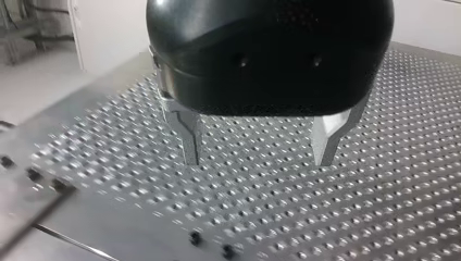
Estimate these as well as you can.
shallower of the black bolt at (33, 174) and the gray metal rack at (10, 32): The black bolt.
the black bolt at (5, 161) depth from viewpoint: 13.1 inches.
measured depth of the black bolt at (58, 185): 12.2 inches.
